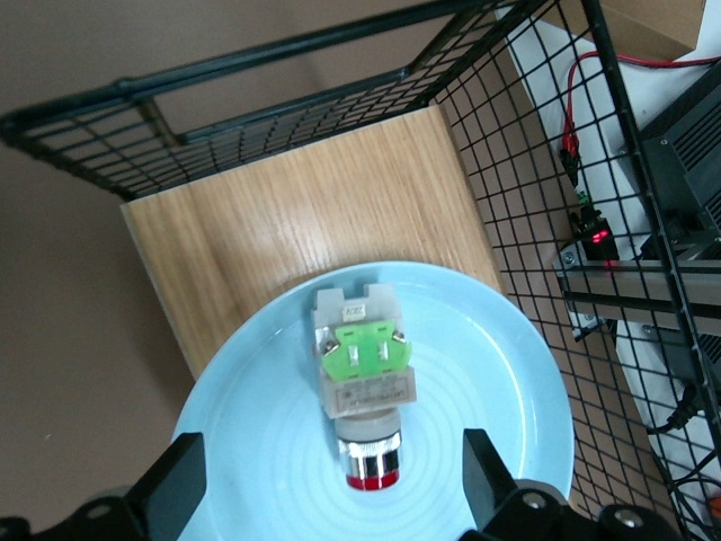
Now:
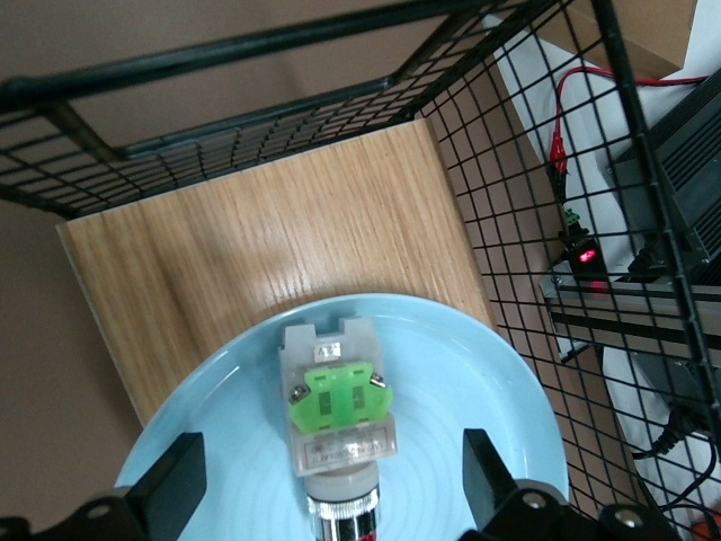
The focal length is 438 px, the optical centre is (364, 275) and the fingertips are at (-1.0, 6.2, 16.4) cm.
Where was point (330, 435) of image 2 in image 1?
[358, 383]
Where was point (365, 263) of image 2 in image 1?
[386, 236]
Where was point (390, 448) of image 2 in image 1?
[410, 395]
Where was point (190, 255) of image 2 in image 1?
[233, 230]
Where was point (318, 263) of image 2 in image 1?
[343, 236]
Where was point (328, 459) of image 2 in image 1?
[356, 404]
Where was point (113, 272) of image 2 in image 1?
[168, 245]
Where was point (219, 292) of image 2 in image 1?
[257, 262]
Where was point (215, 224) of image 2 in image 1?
[254, 203]
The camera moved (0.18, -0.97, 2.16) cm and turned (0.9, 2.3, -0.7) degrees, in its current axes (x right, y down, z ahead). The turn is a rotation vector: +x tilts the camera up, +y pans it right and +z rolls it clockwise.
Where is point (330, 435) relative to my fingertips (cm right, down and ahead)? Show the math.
Same point in image 1: (358, 383)
Lens distortion: small
With the camera's turn undone = (358, 383) rotated by (-0.9, -2.3, 0.7) degrees = (339, 390)
Shift in y = 390 - 435 = -45 px
Pixels from centre = 390 - 275 = 115 px
Depth = (focal length · move down - pixels from centre · move ahead) / shift = (438 · (-0.97) - 115 · 2.16) / (-45) = (-424.86 - 248.4) / (-45) = -673.26 / (-45) = 15.0 cm
Right of the camera = (x - centre x) · depth / focal length = (330 - 364) · 15.0 / 438 = -1.2 cm
Down from the camera = (y - centre y) · depth / focal length = (435 - 275) · 15.0 / 438 = 5.5 cm
Offset = (right, down, depth) - fingertips = (-1.2, 5.5, 15.0) - (-1.0, 6.2, 16.4) = (-0.2, -0.7, -1.4) cm
Would the fingertips close on that exact spot? yes
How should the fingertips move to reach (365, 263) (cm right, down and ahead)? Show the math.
Same point in image 1: (386, 236)
Lens distortion: small
With the camera's turn undone = (386, 236) rotated by (-0.9, -2.3, 0.7) degrees = (369, 243)
Shift in y = 243 - 263 = -20 px
Pixels from centre = 243 - 275 = -32 px
Depth = (focal length · move down - pixels from centre · move ahead) / shift = (438 · (-0.97) - (-32) · 2.16) / (-20) = (-424.86 - (-69.12)) / (-20) = -355.74 / (-20) = 17.8 cm
Right of the camera = (x - centre x) · depth / focal length = (365 - 364) · 17.8 / 438 = 0.0 cm
Down from the camera = (y - centre y) · depth / focal length = (263 - 275) · 17.8 / 438 = -0.5 cm
Offset = (right, down, depth) - fingertips = (0.0, -0.5, 17.8) - (-1.0, 6.2, 16.4) = (1.0, -6.7, 1.4) cm
Would the fingertips close on that exact spot? no
